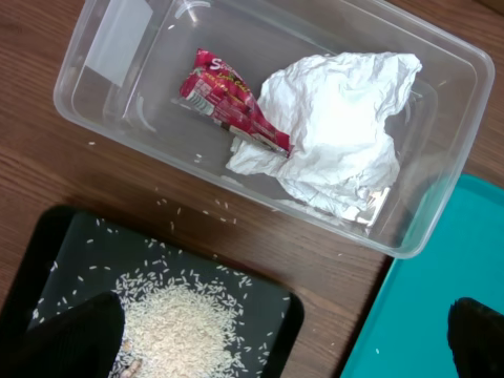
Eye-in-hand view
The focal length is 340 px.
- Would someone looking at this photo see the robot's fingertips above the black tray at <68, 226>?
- No
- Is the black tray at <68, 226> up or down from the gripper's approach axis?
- Down
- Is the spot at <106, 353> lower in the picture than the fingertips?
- Yes
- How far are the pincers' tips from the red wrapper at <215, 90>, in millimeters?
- 292 mm
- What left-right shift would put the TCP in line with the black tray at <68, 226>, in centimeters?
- Left: 23.0 cm
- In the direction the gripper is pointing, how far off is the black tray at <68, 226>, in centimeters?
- 23.0 cm
